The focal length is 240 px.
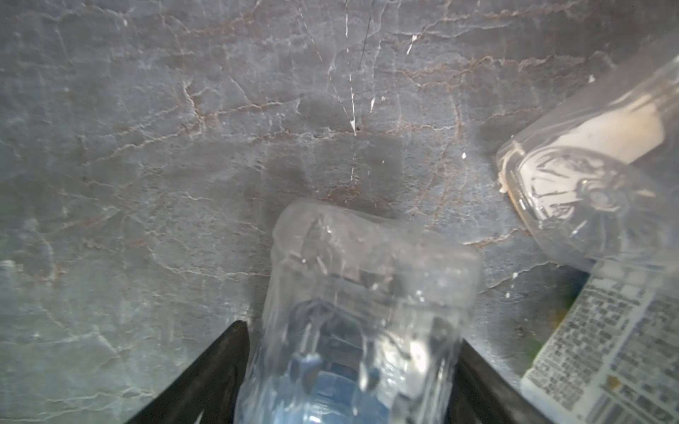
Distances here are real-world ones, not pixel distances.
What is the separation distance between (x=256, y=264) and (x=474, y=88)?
0.412 ft

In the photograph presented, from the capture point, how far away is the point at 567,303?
0.118 m

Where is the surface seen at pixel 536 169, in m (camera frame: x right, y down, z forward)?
(0.080, -0.012, 0.097)

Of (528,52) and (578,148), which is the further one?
(528,52)

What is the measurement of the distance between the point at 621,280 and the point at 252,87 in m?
0.174

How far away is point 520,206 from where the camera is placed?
11.3cm

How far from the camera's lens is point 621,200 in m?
0.070

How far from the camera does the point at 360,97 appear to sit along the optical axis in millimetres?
108

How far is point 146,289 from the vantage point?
107 mm

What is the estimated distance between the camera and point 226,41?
0.341 feet

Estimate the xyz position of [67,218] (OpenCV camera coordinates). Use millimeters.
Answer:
(-119, 7, 104)

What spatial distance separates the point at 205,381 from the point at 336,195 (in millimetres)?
76

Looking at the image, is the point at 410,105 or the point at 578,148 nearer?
the point at 578,148

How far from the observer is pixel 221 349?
0.080 m

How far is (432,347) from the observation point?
0.260 feet

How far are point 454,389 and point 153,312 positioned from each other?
0.405 ft

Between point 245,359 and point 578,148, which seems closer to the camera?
point 578,148
